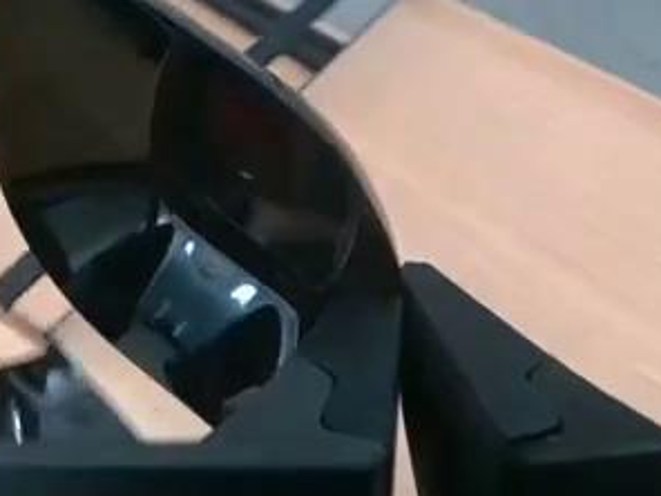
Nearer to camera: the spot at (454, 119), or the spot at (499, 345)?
The spot at (499, 345).
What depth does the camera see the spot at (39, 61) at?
120 mm.
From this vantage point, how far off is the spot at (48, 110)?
123 mm.
